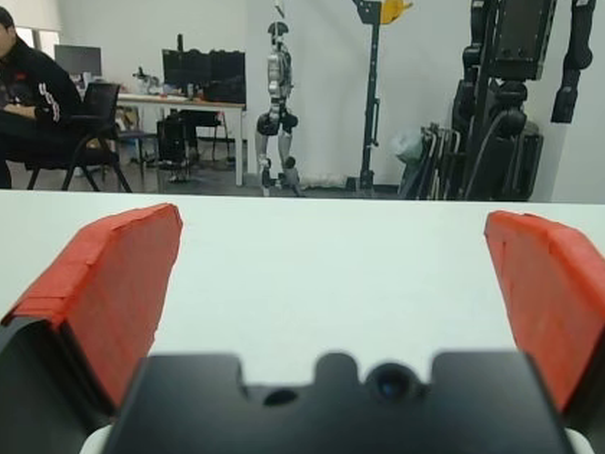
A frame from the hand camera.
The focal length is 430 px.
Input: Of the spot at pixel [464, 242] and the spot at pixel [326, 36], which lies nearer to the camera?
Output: spot at pixel [464, 242]
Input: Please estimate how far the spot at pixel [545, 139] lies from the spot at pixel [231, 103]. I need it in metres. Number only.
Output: 2.32
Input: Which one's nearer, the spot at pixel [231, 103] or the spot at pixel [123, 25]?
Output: spot at pixel [231, 103]
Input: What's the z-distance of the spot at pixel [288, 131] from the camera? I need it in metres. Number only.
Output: 3.13
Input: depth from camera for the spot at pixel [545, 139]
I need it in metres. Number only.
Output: 2.95
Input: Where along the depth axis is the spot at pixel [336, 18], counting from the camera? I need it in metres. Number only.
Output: 3.37
